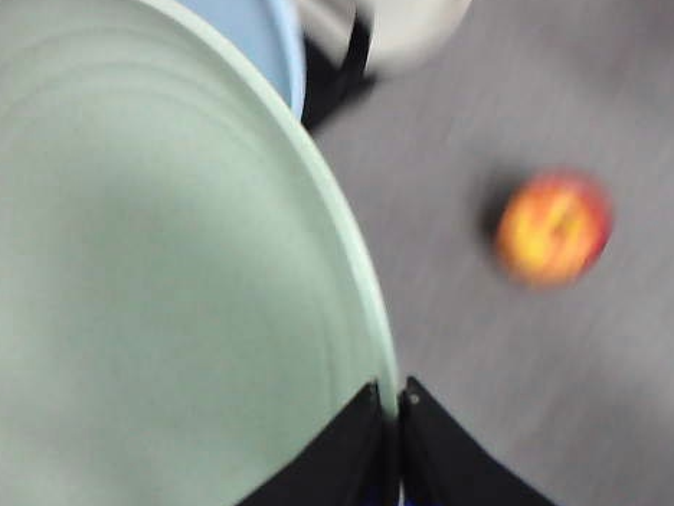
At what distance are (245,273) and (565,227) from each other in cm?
30.9

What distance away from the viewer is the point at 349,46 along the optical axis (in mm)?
495

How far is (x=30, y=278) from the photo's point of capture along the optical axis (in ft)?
0.646

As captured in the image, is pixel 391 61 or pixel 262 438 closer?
pixel 262 438

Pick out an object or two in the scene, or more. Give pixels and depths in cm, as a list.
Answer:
- green plate (121, 312): 18.4 cm

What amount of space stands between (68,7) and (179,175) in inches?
1.73

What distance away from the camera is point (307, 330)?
15.0 centimetres

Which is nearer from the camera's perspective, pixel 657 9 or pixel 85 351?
pixel 85 351

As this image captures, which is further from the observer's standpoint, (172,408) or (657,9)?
(657,9)

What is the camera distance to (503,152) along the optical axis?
503mm

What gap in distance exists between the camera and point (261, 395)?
6.42 inches

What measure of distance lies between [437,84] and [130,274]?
0.402 metres

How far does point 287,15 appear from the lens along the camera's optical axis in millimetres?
358

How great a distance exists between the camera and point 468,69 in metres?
0.533

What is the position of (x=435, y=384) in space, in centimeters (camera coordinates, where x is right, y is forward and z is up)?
(6.7, 43.7, -8.9)

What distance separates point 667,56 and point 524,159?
15.2 cm

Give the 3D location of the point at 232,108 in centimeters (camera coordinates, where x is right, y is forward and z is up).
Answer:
(-2.3, 14.8, 3.2)

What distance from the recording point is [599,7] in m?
0.538
